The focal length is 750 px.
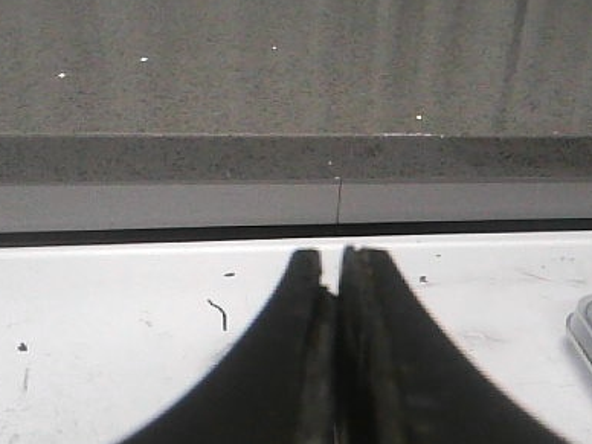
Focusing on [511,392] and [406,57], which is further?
[406,57]

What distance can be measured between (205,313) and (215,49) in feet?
0.944

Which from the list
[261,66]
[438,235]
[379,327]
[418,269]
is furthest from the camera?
[261,66]

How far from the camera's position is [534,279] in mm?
581

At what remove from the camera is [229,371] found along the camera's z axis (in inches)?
3.39

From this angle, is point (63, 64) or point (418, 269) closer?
point (418, 269)

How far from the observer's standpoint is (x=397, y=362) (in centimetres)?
8.6

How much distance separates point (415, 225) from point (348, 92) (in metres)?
0.128

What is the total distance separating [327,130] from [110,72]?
21.0cm

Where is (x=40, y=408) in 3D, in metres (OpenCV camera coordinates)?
(-0.147, 0.106, 0.464)

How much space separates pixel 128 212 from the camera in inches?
23.44

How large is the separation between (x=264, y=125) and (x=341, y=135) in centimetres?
6.0

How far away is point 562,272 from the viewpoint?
1.935 feet

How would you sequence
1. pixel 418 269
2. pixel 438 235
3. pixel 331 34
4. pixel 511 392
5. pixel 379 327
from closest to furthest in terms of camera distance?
pixel 379 327, pixel 511 392, pixel 418 269, pixel 438 235, pixel 331 34

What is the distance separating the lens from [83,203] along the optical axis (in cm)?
58.6

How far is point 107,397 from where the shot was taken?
0.471 meters

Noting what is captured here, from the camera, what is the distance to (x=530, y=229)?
63.8cm

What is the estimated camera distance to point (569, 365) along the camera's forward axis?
1.649ft

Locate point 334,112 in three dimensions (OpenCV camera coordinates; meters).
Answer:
(0.031, -0.089, 0.603)

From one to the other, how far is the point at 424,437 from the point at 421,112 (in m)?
0.556

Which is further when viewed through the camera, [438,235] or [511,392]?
[438,235]

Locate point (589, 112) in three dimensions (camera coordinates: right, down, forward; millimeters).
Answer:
(251, -93, 622)

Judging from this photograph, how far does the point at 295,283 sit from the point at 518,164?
516 mm
